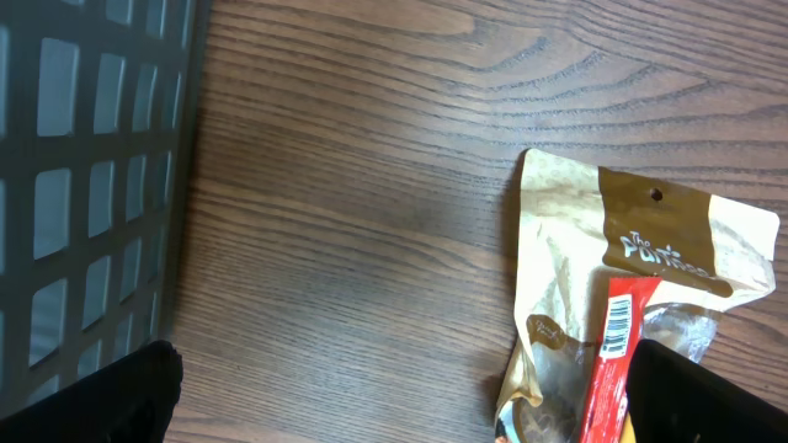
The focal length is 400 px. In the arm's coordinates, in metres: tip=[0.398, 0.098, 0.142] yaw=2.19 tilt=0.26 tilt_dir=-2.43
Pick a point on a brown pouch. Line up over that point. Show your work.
Brown pouch: at (613, 223)
Where the gripper would land: (401, 229)
Gap right in the picture ≈ 0.113 m
Gap up in the picture ≈ 0.012 m
Picture right, in the arm's axes = (cos(yaw), sin(yaw)) = (cos(2.19), sin(2.19)) = (-0.580, 0.814)
Picture up, in the arm's axes = (-sin(yaw), cos(yaw)) = (-0.814, -0.580)
Move = gap right · picture right + gap up · picture up = 0.113 · (-0.580, 0.814) + 0.012 · (-0.814, -0.580) = (-0.075, 0.085) m
New position = tip + move = (0.398, 0.098) + (-0.075, 0.085) = (0.323, 0.183) m
Distance to move = √((-0.075)² + 0.085²) = 0.113 m
Already lined up (within 0.02 m)? 0.113 ≥ 0.02, so no
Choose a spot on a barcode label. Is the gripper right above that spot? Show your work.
Barcode label: at (619, 303)
Where the gripper would land: (401, 229)
Gap right in the picture ≈ 0.109 m
Gap up in the picture ≈ -0.025 m
Picture right, in the arm's axes = (cos(yaw), sin(yaw)) = (cos(2.19), sin(2.19)) = (-0.580, 0.814)
Picture up, in the arm's axes = (-sin(yaw), cos(yaw)) = (-0.814, -0.580)
Move = gap right · picture right + gap up · picture up = 0.109 · (-0.580, 0.814) + (-0.025) · (-0.814, -0.580) = (-0.043, 0.103) m
New position = tip + move = (0.398, 0.098) + (-0.043, 0.103) = (0.355, 0.201) m
Distance to move = √((-0.043)² + 0.103²) = 0.112 m
Lined up (within 0.02 m)? 0.112 ≥ 0.02, so no
